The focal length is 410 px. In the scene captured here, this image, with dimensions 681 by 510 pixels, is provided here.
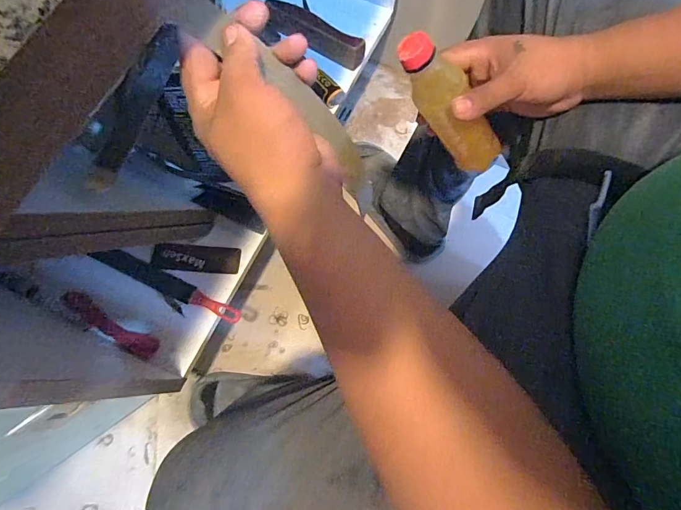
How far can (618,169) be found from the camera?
1.114ft

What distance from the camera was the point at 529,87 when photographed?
353 millimetres

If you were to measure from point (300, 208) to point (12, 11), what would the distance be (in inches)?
5.48

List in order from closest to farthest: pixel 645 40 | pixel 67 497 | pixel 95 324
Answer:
pixel 645 40
pixel 95 324
pixel 67 497

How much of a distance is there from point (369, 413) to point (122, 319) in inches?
19.98

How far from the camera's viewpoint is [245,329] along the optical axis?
763mm

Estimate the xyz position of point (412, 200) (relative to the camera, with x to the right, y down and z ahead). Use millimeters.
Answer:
(123, -95, 707)

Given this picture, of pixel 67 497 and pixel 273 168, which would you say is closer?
pixel 273 168

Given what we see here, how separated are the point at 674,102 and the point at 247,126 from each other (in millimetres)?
366

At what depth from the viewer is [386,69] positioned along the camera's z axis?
3.073 ft

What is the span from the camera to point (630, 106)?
36.7 centimetres

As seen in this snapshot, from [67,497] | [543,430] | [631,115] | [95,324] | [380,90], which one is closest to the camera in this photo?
[543,430]

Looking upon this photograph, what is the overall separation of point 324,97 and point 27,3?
0.603 meters

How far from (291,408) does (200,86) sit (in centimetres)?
21.3

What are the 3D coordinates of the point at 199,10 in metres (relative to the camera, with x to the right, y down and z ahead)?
(-0.091, -0.156, 0.258)

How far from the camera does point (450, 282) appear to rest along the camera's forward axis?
779 millimetres

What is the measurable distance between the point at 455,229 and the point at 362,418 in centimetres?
65.0

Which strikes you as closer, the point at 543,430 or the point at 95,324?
the point at 543,430

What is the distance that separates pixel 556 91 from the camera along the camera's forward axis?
1.163 ft

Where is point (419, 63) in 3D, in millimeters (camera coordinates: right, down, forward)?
(66, -162, 344)

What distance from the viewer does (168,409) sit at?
70.1 cm

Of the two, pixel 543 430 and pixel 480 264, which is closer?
pixel 543 430

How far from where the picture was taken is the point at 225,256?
630mm
